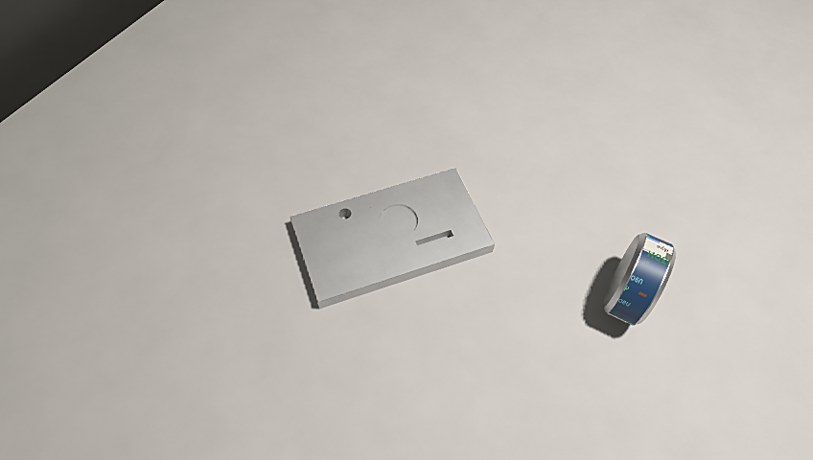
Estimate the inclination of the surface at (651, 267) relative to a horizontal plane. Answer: Roughly 14°
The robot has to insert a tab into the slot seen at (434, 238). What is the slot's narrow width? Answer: Roughly 0.8 centimetres
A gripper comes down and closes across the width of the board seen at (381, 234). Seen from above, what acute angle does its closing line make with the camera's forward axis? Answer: Roughly 21°
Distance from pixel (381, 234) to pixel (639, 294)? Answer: Roughly 25.5 centimetres
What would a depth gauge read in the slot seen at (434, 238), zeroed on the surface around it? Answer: Roughly 1.1 centimetres
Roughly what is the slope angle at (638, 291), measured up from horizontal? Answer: Roughly 47°
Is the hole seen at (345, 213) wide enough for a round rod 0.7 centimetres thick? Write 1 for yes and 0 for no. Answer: 1
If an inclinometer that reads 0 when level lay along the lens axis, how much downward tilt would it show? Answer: Roughly 60°
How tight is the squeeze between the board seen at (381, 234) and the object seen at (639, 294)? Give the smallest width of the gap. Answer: Roughly 12.0 centimetres
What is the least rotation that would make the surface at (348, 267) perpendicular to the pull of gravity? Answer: Roughly 0°
